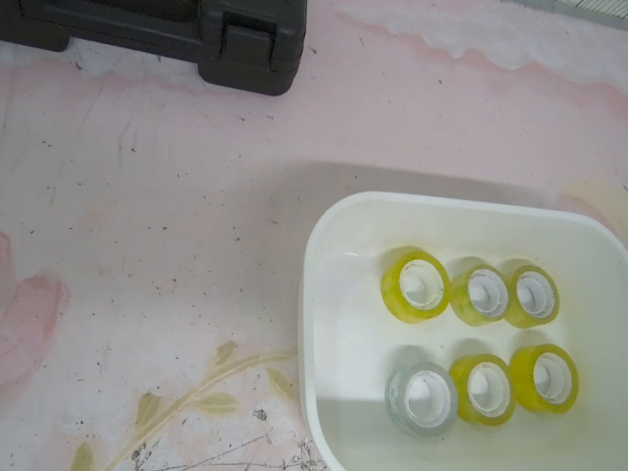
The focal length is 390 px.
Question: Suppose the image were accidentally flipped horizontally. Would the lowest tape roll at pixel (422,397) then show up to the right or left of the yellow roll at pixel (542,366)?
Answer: right

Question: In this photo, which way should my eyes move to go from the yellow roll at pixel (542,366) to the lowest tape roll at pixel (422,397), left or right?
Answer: left

